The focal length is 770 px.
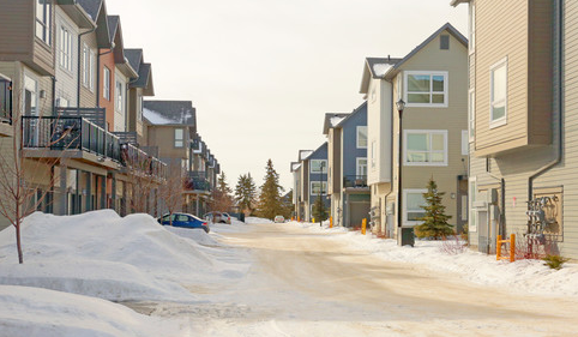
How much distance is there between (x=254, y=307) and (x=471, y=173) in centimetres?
1791

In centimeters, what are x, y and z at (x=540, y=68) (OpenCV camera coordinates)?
(709, -281, 2139)

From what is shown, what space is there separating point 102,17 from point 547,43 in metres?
22.2

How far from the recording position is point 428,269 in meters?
23.7

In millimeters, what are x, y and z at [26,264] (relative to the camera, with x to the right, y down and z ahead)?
(-5362, 1961, 16070)

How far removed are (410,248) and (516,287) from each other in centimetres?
1387

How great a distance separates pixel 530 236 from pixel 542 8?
21.3ft

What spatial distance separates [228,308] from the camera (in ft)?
47.1

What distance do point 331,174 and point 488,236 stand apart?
149 ft

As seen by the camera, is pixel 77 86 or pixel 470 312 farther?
pixel 77 86

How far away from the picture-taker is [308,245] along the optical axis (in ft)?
127

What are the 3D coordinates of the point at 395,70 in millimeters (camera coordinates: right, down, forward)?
(6069, -5622, 43673)

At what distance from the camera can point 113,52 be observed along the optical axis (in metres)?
41.2

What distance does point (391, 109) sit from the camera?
155ft

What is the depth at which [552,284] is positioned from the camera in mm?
17063

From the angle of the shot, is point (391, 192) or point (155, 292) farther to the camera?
point (391, 192)

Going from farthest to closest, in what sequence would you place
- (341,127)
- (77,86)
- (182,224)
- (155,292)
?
1. (341,127)
2. (182,224)
3. (77,86)
4. (155,292)

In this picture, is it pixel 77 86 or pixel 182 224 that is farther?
pixel 182 224

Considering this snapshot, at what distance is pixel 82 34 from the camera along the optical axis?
33451 mm

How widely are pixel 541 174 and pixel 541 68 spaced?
10.1 ft

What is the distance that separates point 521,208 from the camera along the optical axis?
78.7 feet

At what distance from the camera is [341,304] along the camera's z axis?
15048 millimetres

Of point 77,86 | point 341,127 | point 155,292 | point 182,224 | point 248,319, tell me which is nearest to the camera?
point 248,319
